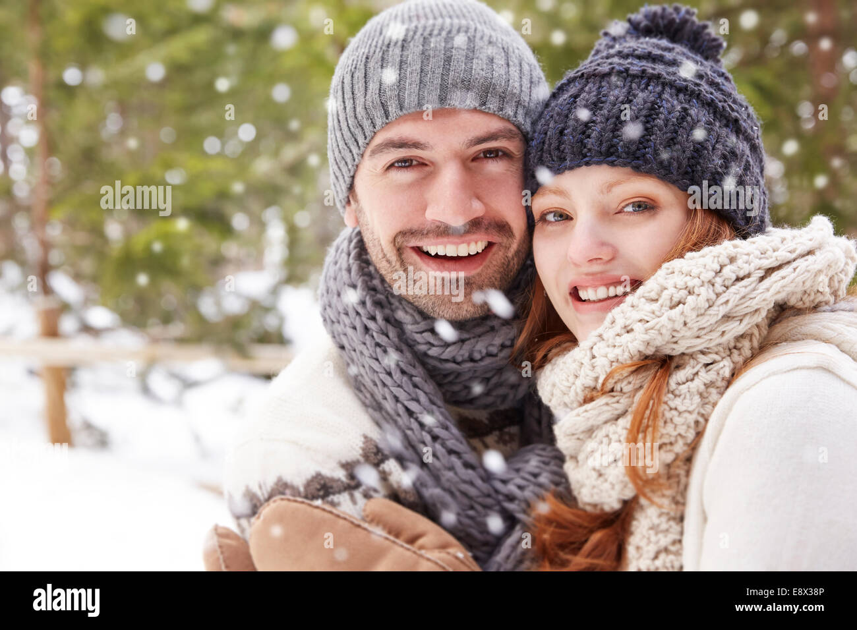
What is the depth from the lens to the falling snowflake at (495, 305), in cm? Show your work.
Edge pixels: (473, 292), (513, 314)
Actual size across the line of sight ≈ 3.4 cm
Apparent size = √((513 − 473)² + (314 − 292)²) = 46 px
Focal length ≈ 1160 px
Depth = focal length × actual size ÷ apparent size = 1160 × 3.4 ÷ 46 = 85.7 cm
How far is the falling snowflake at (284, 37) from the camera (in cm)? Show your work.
Edge pixels: (270, 38), (298, 38)
Actual size across the line of sight ≈ 4.1 cm
Apparent size = 298 − 270 = 28 px
Depth = focal length × actual size ÷ apparent size = 1160 × 4.1 ÷ 28 = 169.9 cm
